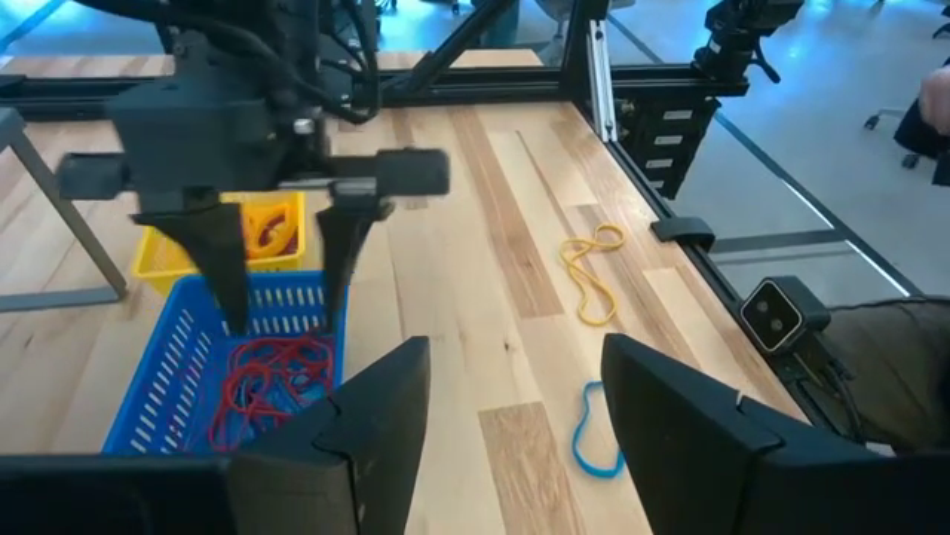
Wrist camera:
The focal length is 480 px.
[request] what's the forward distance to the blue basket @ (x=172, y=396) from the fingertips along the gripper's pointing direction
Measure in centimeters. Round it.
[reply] 15 cm
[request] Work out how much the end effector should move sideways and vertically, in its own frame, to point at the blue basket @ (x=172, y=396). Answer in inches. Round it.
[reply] Left by 8 in, down by 5 in
